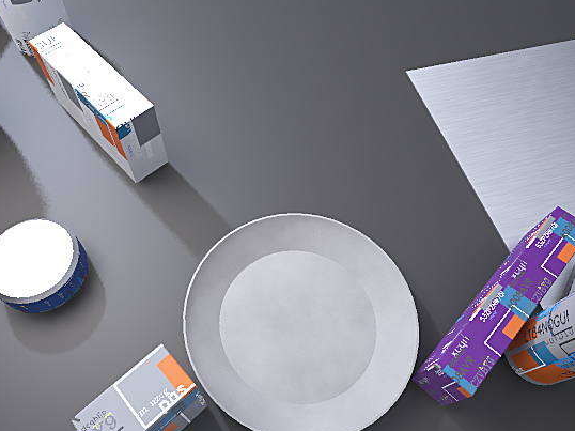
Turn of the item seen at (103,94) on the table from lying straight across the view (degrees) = 45 degrees
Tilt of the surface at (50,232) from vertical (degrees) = 90 degrees
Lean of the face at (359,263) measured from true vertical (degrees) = 57 degrees
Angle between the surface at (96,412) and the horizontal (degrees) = 0 degrees
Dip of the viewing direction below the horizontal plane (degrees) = 60 degrees
